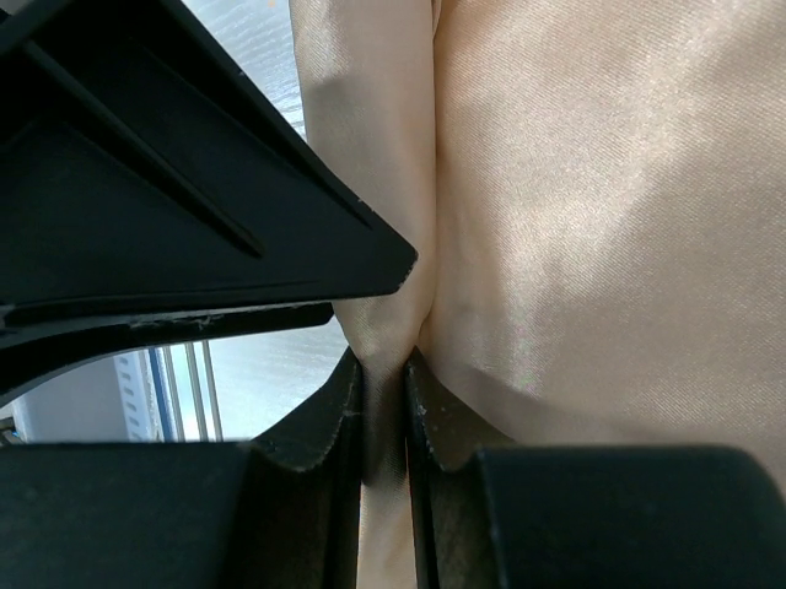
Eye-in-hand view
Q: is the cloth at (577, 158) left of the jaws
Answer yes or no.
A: no
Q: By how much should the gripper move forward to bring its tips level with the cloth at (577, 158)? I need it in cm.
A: 1.3 cm
